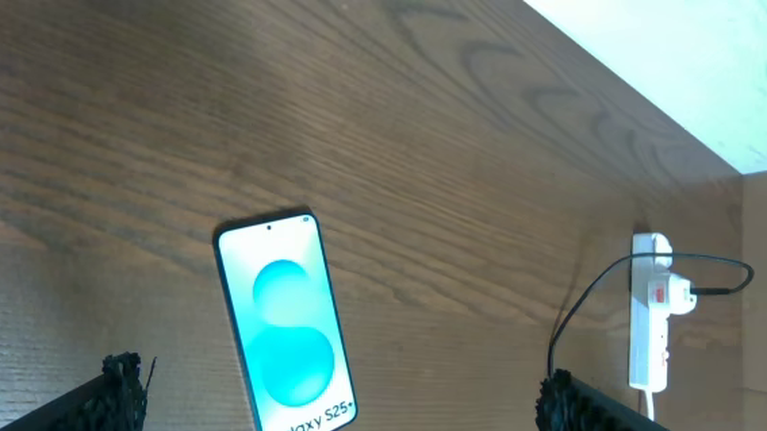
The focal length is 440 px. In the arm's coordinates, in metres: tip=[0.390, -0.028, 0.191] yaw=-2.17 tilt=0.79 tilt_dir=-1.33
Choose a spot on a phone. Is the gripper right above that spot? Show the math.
Phone: at (271, 254)
Going straight down, the gripper lands at: (151, 328)
Error right in the image ≈ 0.070 m
Error up in the image ≈ 0.047 m
Image right, in the arm's axes = (cos(yaw), sin(yaw)) = (cos(-2.17), sin(-2.17)) = (-0.564, -0.826)
Image up, in the arm's axes = (-sin(yaw), cos(yaw)) = (0.826, -0.564)
Move = error right × image right + error up × image up = 0.070 × (-0.564, -0.826) + 0.047 × (0.826, -0.564) = (-0.001, -0.084) m
Target = tip + move = (0.390, -0.028) + (-0.001, -0.084) = (0.389, -0.112) m
Distance to move = √((-0.001)² + (-0.084)²) = 0.084 m
Lined up (within 0.02 m)? 0.084 ≥ 0.02, so no
